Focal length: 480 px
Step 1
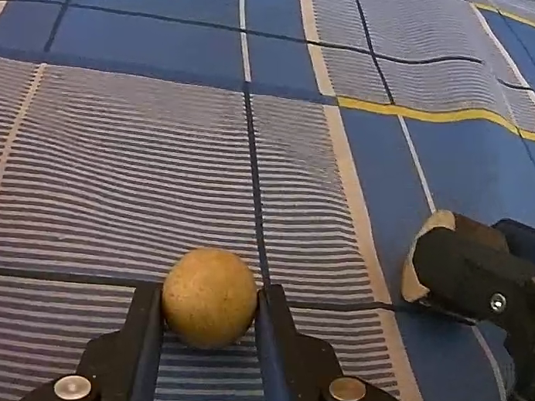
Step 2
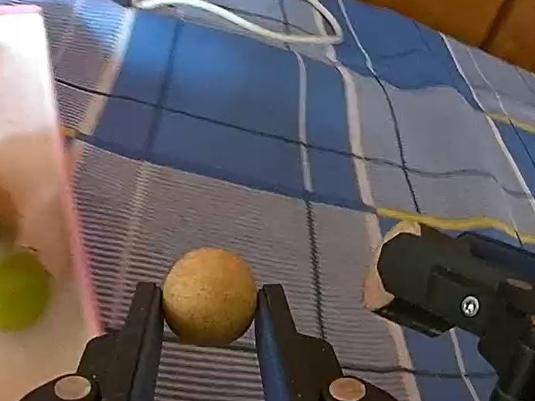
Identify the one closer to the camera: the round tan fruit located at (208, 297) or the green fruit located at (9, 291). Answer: I'd say the round tan fruit.
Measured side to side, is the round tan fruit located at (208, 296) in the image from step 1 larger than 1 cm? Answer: Yes
